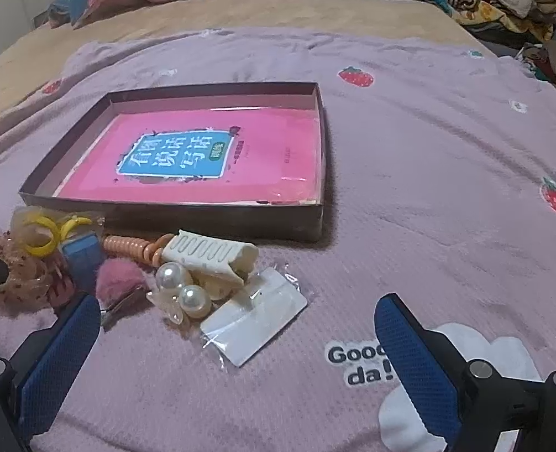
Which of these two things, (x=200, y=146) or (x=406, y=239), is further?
(x=200, y=146)

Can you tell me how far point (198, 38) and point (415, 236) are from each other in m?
0.61

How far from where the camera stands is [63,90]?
51.5 cm

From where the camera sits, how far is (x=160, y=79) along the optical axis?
0.50 metres

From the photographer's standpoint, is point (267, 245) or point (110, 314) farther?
point (267, 245)

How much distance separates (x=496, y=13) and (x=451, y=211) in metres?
1.59

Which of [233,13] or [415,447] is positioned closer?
[415,447]

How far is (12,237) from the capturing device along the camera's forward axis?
0.746 feet

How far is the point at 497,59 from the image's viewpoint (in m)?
0.56

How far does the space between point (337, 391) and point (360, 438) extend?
3.6 centimetres

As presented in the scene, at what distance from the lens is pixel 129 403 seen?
0.19 meters

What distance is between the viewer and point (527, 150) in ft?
1.13

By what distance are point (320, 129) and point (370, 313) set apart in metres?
0.20

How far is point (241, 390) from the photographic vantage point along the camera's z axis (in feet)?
0.66

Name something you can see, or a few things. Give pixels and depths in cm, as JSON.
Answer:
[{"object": "pink book", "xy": [197, 160], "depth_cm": 35.4}, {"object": "sheer red-dotted bow clip", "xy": [20, 282], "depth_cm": 22.0}, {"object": "shallow dark tray", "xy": [185, 216], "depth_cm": 26.9}, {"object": "blue block", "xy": [83, 260], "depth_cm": 23.9}, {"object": "white card", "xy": [257, 321], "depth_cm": 22.9}, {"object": "pink pom-pom", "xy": [119, 282], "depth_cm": 22.8}]

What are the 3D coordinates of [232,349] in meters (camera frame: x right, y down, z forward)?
(-0.029, 0.083, 0.216)

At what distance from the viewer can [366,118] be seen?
39.8 cm

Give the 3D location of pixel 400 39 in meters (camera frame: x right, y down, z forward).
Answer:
(0.280, -0.397, 0.626)
